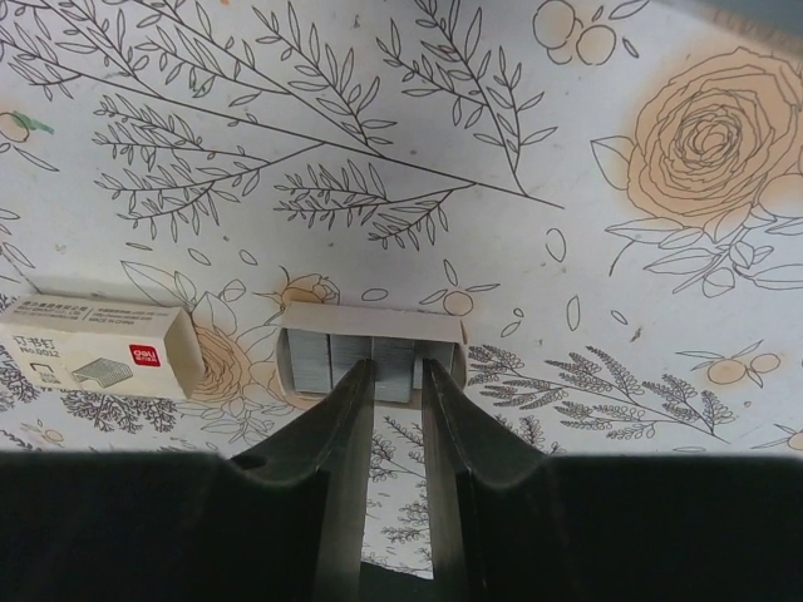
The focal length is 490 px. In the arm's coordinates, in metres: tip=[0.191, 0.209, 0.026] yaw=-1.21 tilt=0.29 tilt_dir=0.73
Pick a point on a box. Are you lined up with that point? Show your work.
Box: at (93, 345)
Going straight down, the gripper lands at: (398, 362)
Offset right in the image: about -0.093 m
Offset up in the image: about 0.005 m
Image right, in the arm's axes = (cos(yaw), sin(yaw)) = (cos(-1.21), sin(-1.21)) = (0.353, -0.936)
Image up, in the arm's axes = (-sin(yaw), cos(yaw)) = (0.936, 0.353)
Move = offset right * image right + offset up * image up = -0.093 * (0.353, -0.936) + 0.005 * (0.936, 0.353) = (-0.028, 0.089) m
New position = tip + move = (0.191, 0.209) + (-0.028, 0.089) = (0.163, 0.298) m
Length of the move = sqrt((-0.028)^2 + 0.089^2) = 0.093 m
Lined up (within 0.02 m)? 0.093 >= 0.02, so no
